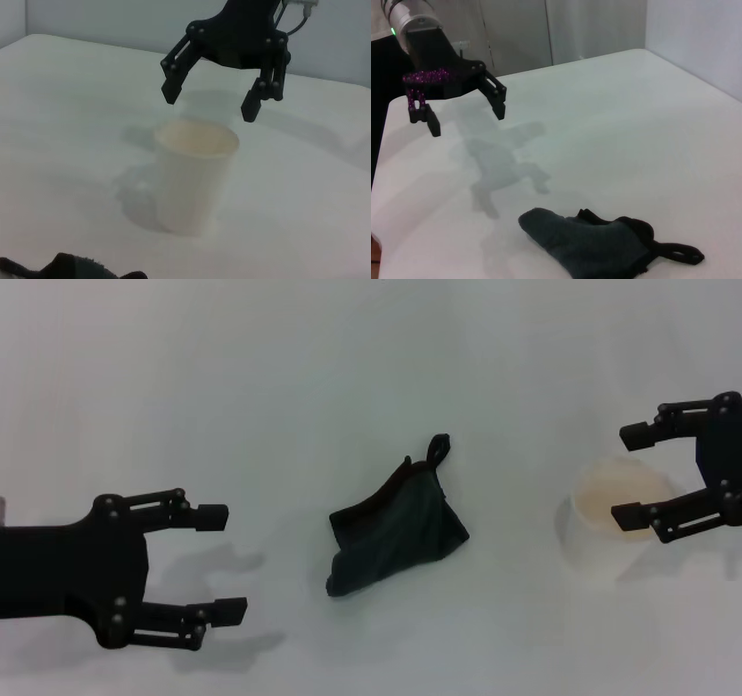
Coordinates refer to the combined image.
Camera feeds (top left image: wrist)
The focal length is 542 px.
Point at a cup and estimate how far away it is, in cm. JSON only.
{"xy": [194, 176], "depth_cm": 42.7}
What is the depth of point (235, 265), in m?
0.426
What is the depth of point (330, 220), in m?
0.502
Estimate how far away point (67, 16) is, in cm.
94.1
